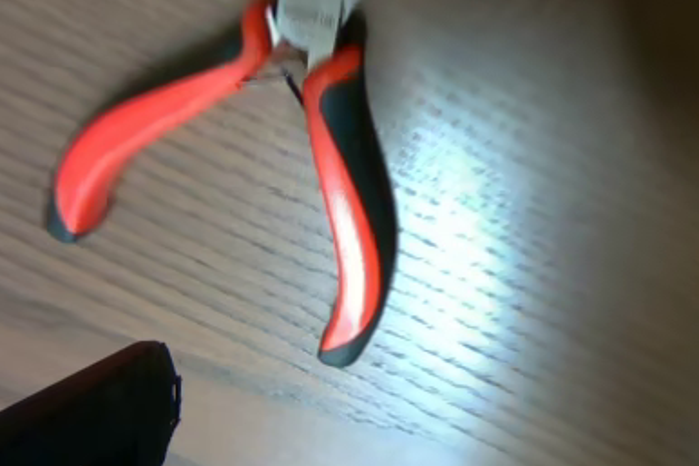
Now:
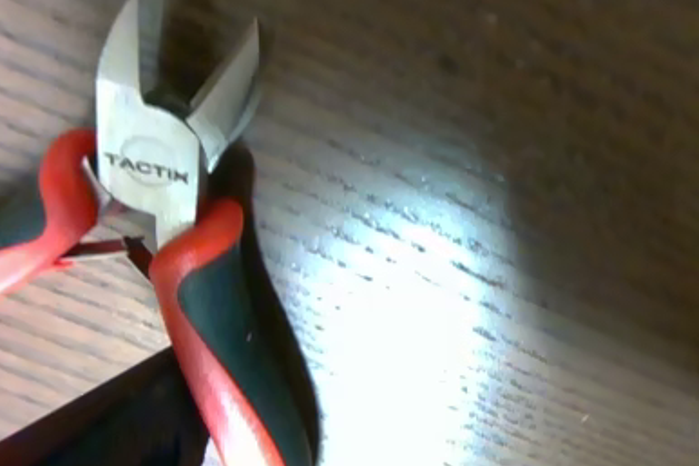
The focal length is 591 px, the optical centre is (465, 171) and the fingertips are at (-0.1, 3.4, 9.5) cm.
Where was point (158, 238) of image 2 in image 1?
[309, 65]
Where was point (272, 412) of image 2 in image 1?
[367, 199]
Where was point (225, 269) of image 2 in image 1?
[347, 91]
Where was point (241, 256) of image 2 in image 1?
[356, 87]
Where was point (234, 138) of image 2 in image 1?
[360, 1]
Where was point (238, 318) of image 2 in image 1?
[352, 128]
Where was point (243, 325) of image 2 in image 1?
[354, 135]
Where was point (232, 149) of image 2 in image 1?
[356, 12]
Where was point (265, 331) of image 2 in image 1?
[364, 146]
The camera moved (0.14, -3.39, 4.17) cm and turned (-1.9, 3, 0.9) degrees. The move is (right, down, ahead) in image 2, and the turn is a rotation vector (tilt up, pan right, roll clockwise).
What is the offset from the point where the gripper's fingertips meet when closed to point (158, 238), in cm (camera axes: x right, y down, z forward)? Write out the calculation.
In image 1: (309, 65)
Lens distortion: small
With the camera's turn undone = (309, 65) rotated by (1.9, -3, -0.9) degrees = (272, 46)
Parallax in y = 46 - 238 = -192 px
Pixels from centre = 46 - 171 = -125 px
Depth = (focal length * move down - pixels from centre * move ahead) / parallax = (591 * (-3.39) - (-125) * 4.17) / (-192) = (-2003.49 - (-521.25)) / (-192) = -1482.24 / (-192) = 7.7 cm
Right of the camera = (x - centre x) * depth / focal length = (158 - 465) * 7.7 / 591 = -4.0 cm
Down from the camera = (y - centre y) * depth / focal length = (238 - 171) * 7.7 / 591 = 0.9 cm
From the fingertips = (right, down, depth) - fingertips = (-4.0, 0.9, 7.7) - (-0.1, 3.4, 9.5) = (-3.9, -2.5, -1.8) cm
Would closing now pinch that exact spot? no
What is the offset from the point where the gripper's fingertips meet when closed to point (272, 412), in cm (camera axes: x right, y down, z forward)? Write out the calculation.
In image 1: (367, 199)
Lens distortion: small
With the camera's turn undone = (367, 199) rotated by (1.9, -3, -0.9) degrees = (335, 181)
Parallax in y = 181 - 412 = -231 px
Pixels from centre = 181 - 171 = 10 px
Depth = (focal length * move down - pixels from centre * move ahead) / parallax = (591 * (-3.39) - 10 * 4.17) / (-231) = (-2003.49 - 41.7) / (-231) = -2045.19 / (-231) = 8.9 cm
Right of the camera = (x - centre x) * depth / focal length = (272 - 465) * 8.9 / 591 = -2.9 cm
Down from the camera = (y - centre y) * depth / focal length = (412 - 171) * 8.9 / 591 = 3.6 cm
From the fingertips = (right, down, depth) - fingertips = (-2.9, 3.6, 8.9) - (-0.1, 3.4, 9.5) = (-2.8, 0.2, -0.6) cm
Would closing now pinch that exact spot? maybe
